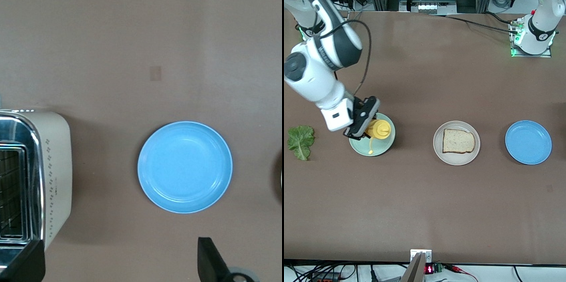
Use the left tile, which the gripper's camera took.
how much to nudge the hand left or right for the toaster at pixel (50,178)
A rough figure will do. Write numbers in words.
thirteen centimetres left
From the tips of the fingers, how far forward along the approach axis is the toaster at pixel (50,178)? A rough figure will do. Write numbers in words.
twenty-five centimetres
